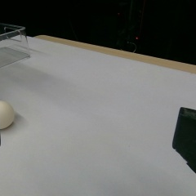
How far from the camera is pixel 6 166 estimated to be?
0.189m

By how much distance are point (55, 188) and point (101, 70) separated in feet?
0.892

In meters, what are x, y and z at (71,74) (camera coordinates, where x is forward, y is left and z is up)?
(0.382, 0.058, 0.052)

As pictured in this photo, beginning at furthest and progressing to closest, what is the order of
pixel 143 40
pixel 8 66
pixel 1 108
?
pixel 143 40, pixel 8 66, pixel 1 108

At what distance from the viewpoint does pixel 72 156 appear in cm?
20.6

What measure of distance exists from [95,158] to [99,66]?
0.821ft

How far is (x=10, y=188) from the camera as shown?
0.554 ft

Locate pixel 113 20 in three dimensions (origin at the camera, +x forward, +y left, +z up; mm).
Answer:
(1219, -102, 517)

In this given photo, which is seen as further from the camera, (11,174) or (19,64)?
(19,64)

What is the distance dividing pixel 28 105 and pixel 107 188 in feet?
0.598

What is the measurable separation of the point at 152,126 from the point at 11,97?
0.785 feet

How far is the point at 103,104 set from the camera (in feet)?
0.954

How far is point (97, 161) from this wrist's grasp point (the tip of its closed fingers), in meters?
0.112

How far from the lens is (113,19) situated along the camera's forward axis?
121.9 cm

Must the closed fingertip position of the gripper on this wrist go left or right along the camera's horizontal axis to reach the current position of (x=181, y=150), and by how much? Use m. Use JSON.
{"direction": "right", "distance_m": 0.049}

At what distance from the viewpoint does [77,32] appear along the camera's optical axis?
146.6cm

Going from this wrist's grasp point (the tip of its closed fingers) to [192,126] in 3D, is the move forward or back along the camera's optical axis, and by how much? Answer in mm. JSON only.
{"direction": "back", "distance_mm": 27}

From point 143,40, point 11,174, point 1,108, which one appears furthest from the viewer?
point 143,40

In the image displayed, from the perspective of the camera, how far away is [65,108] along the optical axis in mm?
281

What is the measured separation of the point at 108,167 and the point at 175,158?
0.246 feet

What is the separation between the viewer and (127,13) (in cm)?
155.4

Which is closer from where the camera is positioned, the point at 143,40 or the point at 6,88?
the point at 6,88

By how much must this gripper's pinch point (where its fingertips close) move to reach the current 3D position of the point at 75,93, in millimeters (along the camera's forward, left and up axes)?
(204, 31, 15)

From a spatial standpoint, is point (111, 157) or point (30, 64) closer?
point (111, 157)

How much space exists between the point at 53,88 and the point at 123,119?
0.479ft

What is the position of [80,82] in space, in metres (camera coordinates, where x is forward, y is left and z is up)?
(0.352, 0.036, 0.032)

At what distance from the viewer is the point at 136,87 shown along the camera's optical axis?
13.32 inches
